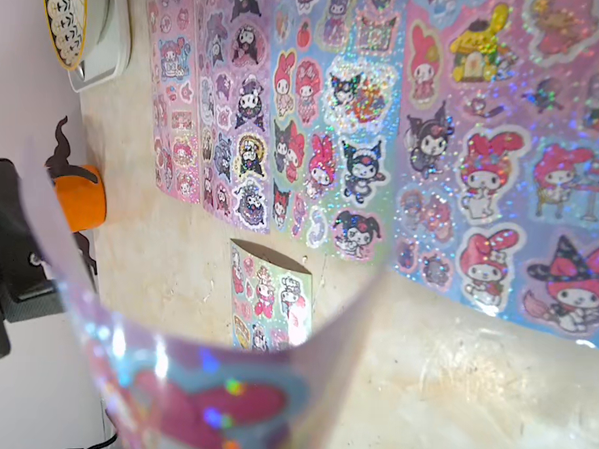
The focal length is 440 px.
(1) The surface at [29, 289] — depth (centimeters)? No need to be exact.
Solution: 17 cm
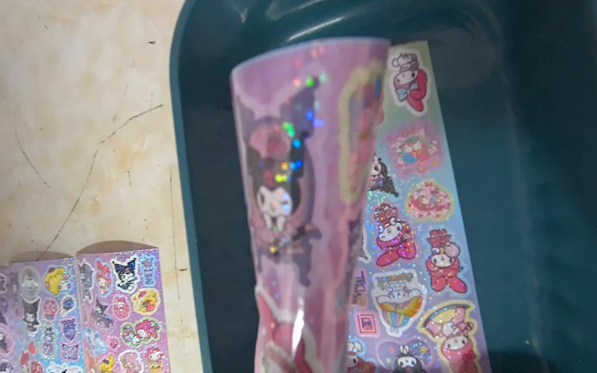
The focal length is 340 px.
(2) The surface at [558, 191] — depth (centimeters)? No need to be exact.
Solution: 14 cm
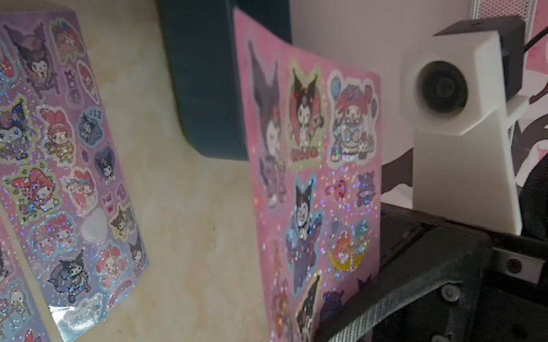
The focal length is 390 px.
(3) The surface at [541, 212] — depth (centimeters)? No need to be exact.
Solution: 21 cm
